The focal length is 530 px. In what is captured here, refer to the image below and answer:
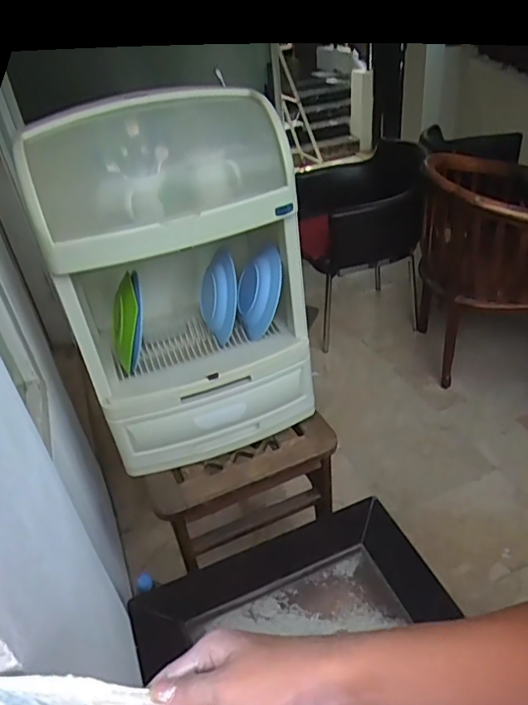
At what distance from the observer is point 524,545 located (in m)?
1.480

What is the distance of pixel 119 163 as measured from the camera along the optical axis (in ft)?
3.057

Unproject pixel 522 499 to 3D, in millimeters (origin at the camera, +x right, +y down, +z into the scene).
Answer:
(785, 445, 1596)

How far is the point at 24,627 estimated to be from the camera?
409 mm

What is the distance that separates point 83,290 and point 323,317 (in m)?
1.220

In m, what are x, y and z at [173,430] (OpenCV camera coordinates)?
(-0.199, 0.171, 1.161)

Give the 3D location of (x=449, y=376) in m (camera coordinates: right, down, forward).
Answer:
(0.696, 0.089, 1.975)

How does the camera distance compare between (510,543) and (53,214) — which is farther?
(510,543)

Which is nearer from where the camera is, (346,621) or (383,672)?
(383,672)

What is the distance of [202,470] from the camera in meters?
1.204

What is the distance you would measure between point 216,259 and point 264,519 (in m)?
0.696

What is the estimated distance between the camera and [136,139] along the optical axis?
952 millimetres

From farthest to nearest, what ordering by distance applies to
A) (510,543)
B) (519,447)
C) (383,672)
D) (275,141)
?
(519,447)
(510,543)
(275,141)
(383,672)

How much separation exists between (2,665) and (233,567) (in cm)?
80.5

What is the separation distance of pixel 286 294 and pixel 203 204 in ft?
0.857

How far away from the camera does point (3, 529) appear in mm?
444

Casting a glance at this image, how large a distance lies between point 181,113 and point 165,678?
0.876 m

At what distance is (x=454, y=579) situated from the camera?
1414mm

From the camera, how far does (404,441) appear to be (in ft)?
5.943

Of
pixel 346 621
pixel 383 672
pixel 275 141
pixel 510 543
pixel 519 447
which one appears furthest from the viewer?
pixel 519 447

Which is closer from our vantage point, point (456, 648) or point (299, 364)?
point (456, 648)

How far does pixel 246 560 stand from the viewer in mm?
1136

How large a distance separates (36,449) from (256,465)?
61.3cm
